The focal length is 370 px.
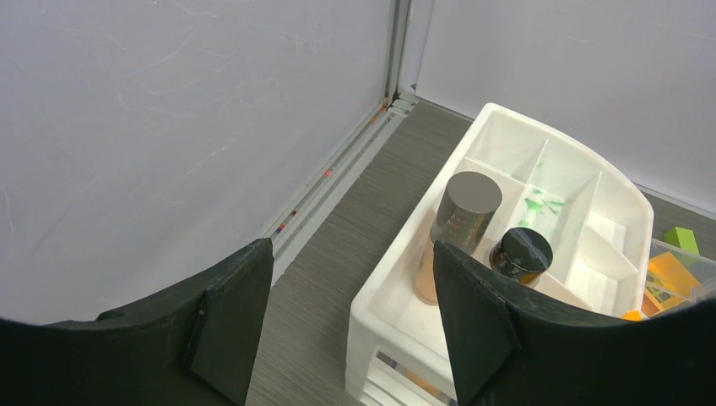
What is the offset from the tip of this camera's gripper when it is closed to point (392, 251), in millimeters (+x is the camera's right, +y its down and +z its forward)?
(24, 12, 85)

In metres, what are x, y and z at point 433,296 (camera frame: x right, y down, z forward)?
(0.055, 0.066, 0.266)

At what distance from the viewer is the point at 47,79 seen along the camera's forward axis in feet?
0.782

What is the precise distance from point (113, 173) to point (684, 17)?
68.4 cm

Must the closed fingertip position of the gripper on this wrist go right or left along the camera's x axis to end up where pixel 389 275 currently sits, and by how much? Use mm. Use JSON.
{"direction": "right", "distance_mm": 22}

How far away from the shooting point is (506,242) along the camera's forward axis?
0.208 metres

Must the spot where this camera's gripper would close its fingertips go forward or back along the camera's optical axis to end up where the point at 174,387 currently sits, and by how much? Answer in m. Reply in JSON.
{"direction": "back", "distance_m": 0.080}

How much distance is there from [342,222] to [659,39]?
0.508m

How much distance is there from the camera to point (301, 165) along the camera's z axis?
0.603 meters

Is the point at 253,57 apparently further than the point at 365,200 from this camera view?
No

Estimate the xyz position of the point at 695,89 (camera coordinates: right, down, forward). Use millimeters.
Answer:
(477, -164, 511)

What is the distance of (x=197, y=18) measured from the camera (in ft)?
1.029

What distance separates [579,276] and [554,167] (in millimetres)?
97

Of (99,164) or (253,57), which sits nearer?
(99,164)

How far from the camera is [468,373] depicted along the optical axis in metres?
0.104

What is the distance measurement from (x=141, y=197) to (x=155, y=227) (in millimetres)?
46

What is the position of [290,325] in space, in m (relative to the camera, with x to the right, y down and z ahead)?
(-0.087, 0.153, 0.465)

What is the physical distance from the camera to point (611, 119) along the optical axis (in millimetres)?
597

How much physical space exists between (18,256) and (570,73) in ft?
2.355

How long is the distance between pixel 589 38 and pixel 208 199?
0.583m

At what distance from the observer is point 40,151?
0.253 m

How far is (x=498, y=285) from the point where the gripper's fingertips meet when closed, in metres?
0.067

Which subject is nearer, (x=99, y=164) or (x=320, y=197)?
(x=99, y=164)

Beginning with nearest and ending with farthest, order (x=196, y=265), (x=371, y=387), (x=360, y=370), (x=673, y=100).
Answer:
(x=360, y=370)
(x=371, y=387)
(x=196, y=265)
(x=673, y=100)

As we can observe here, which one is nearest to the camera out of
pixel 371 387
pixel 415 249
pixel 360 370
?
pixel 415 249

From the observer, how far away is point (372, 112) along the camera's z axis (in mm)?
751

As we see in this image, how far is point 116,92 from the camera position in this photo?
281 mm
